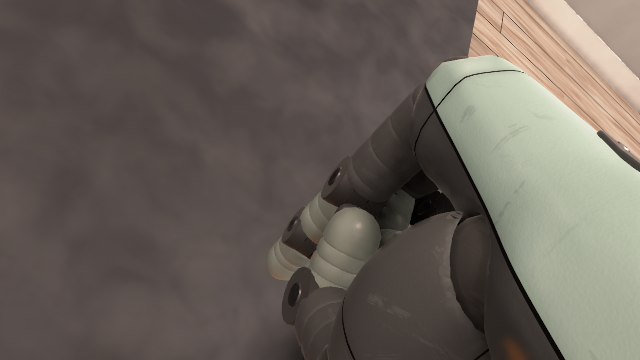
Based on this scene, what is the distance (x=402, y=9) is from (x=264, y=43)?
168mm

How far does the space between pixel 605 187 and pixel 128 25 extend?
0.994 feet

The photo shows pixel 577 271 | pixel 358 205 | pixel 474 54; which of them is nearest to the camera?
pixel 577 271

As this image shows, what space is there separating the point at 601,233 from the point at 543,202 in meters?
0.011

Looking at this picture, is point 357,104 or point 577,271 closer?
point 577,271

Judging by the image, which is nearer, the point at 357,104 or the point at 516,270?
the point at 516,270

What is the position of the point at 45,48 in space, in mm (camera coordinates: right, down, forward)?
(-146, -70, 293)

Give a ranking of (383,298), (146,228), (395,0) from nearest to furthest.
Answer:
(383,298) < (146,228) < (395,0)

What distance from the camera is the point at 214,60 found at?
0.355m

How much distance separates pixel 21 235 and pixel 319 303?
180 mm

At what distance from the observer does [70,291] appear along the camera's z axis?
0.263 metres

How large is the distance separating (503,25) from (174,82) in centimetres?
228.6

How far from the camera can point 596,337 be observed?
0.071 m

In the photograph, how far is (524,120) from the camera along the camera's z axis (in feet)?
0.347

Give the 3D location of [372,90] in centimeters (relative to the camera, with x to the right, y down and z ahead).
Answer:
(4.2, -7.1, 43.6)

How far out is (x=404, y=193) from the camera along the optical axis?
0.179m

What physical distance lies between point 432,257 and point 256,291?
235mm

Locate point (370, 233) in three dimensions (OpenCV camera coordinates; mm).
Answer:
(14, 15, 151)

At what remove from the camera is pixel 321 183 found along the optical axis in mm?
375

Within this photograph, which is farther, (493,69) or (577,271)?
(493,69)

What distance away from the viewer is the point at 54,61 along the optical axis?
294mm

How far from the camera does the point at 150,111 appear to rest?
12.49 inches

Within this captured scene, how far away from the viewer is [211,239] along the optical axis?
0.314 m
